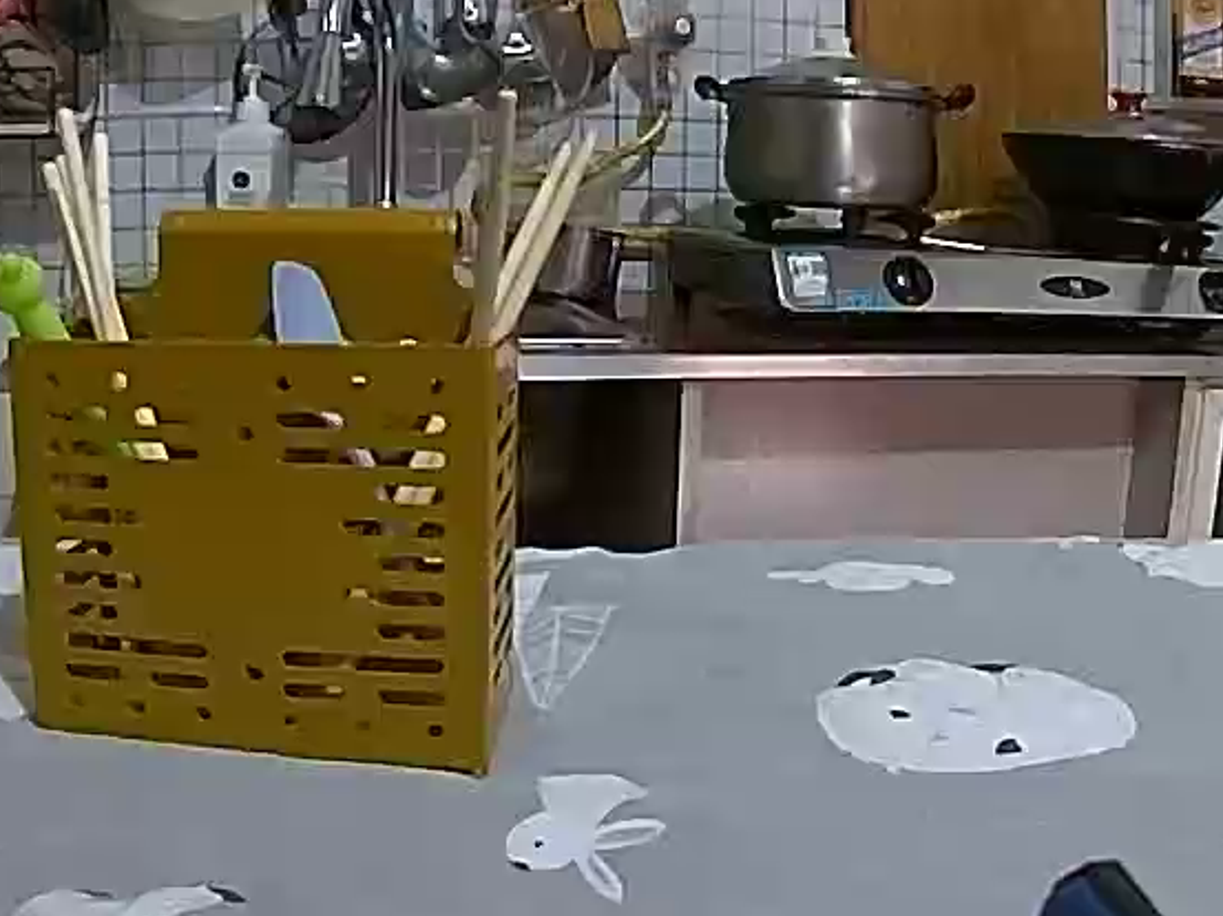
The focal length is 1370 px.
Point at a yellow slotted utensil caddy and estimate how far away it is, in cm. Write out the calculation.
Position in the image: (270, 540)
Endpoints: (19, 486), (516, 493)
Apparent size = sqrt((516 - 19)^2 + (493 - 486)^2) = 497 px
Actual size: about 15.4 cm
Distance = focal length * actual size / apparent size = 1370 * 15.4 / 497 = 42.5 cm
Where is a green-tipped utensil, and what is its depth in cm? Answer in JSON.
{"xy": [23, 297], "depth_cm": 39.5}
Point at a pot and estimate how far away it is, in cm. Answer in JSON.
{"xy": [830, 142], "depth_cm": 138.7}
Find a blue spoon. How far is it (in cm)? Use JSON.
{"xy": [304, 304], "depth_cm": 44.5}
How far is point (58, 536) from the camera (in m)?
0.411
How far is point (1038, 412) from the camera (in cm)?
134.4
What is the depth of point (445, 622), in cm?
39.9
